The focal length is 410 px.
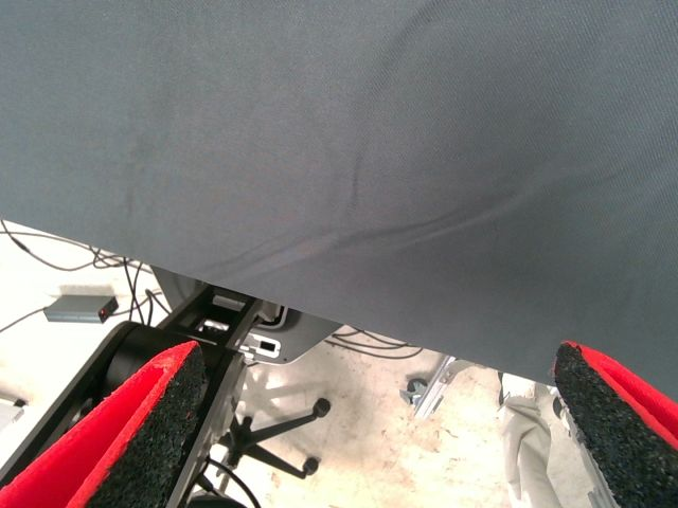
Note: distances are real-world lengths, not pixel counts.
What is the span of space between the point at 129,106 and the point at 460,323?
0.21m

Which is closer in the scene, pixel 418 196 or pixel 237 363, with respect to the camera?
pixel 418 196

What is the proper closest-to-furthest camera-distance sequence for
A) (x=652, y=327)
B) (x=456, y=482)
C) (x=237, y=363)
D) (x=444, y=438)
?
(x=652, y=327) → (x=237, y=363) → (x=444, y=438) → (x=456, y=482)

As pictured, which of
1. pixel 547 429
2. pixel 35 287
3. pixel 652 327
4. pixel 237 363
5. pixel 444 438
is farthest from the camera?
pixel 444 438

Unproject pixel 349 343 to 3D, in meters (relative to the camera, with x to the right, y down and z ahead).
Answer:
(0.028, 0.296, 1.472)

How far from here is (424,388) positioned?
1430 mm

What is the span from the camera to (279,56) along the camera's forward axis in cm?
18.1

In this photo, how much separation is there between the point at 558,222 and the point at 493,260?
0.04 meters

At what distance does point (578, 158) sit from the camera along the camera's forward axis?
0.19 m

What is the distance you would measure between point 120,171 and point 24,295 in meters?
1.68

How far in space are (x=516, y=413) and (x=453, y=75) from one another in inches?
56.07

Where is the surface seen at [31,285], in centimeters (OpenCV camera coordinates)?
(-113.6, 8.8, 147.8)

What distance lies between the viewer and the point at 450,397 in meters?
1.54

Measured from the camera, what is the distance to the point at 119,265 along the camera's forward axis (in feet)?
4.55

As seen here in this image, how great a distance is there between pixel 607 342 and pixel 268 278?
0.668 feet

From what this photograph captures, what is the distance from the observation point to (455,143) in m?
0.19

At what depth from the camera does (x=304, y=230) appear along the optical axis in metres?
0.22

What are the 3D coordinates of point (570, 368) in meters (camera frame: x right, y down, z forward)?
(0.052, 0.025, 0.092)

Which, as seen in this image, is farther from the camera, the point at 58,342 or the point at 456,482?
the point at 456,482

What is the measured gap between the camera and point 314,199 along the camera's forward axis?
21.5cm

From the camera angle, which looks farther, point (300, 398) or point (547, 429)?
point (300, 398)

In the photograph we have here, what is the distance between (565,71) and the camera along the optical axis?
0.563 ft

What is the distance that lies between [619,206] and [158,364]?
213mm
